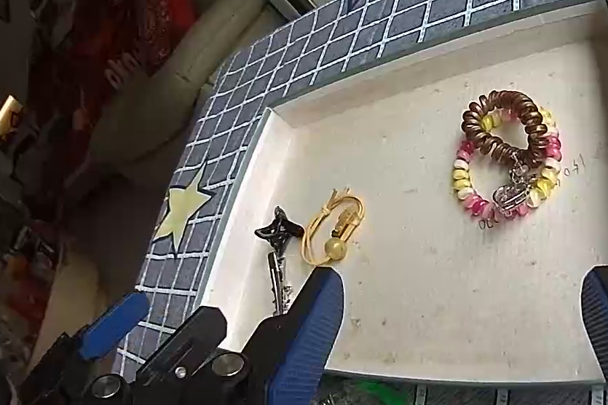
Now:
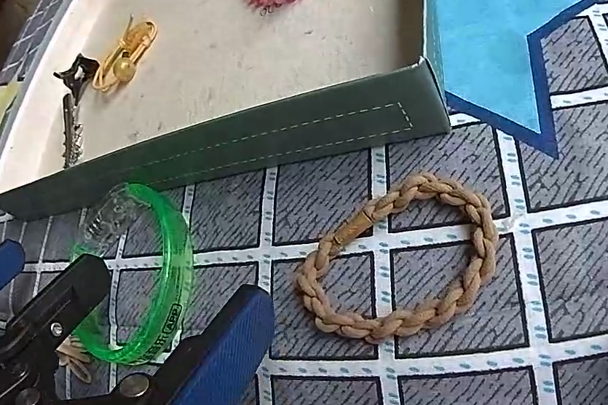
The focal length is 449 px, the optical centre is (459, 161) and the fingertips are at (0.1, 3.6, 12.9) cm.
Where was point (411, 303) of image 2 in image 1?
out of view
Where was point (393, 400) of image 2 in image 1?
out of view
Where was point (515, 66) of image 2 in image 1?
out of view
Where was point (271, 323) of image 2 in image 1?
out of view
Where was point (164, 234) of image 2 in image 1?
out of view
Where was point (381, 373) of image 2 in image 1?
out of view
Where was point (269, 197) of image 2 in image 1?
out of view
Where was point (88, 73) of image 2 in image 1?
[291, 233]
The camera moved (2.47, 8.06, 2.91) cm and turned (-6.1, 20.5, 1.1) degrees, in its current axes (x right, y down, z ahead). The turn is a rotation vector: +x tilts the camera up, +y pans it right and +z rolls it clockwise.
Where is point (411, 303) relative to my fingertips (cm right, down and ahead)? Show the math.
Match in image 1: out of view, so can't triangulate
Depth by eye ~ 12.5 cm
Right of the camera ~ -1.4 cm
Down from the camera ~ 4.1 cm
From the fingertips = (right, down, depth) - fingertips = (-1.4, 4.1, 12.5) - (0.1, 3.6, 12.9) = (-1.5, 0.5, -0.4) cm
Between the fingers? yes
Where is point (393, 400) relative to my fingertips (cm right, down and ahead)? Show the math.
Match in image 1: out of view, so can't triangulate
Depth by eye ~ 11.3 cm
Right of the camera ~ -1.9 cm
Down from the camera ~ 6.8 cm
From the fingertips = (right, down, depth) - fingertips = (-1.9, 6.8, 11.3) - (0.1, 3.6, 12.9) = (-2.0, 3.2, -1.6) cm
Between the fingers? no
